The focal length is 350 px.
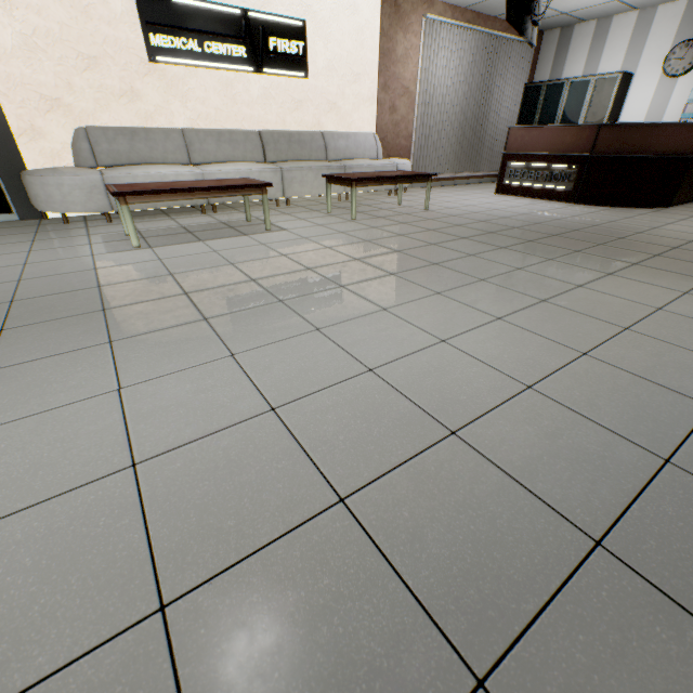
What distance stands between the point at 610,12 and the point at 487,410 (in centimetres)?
1053

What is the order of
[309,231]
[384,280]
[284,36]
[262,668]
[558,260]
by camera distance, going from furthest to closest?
[284,36]
[309,231]
[558,260]
[384,280]
[262,668]

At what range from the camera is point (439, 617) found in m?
0.79

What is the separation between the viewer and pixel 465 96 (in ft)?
25.8

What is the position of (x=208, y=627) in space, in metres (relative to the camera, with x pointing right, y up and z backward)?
(-0.31, -0.63, -0.77)

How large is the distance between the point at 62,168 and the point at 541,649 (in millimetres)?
6072

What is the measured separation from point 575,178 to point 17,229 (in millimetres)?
8275

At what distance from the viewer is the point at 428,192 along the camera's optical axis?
17.7 feet

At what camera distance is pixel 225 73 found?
5297 mm

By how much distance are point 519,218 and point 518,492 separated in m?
4.94

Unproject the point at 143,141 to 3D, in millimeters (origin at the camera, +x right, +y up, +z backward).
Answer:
(-2872, 2903, -4902)

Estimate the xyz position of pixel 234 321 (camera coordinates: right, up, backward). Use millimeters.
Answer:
(-677, 154, -2094)

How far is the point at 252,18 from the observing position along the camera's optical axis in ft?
17.0

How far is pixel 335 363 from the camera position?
170cm

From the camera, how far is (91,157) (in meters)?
4.63

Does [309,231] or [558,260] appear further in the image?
[309,231]

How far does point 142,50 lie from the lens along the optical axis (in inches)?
184

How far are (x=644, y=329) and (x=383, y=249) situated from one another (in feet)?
7.21

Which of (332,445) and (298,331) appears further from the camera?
(298,331)

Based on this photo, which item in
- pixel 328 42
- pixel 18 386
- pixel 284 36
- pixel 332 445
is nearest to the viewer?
pixel 332 445

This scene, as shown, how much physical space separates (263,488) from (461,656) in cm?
65

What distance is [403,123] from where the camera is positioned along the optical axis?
7398 millimetres
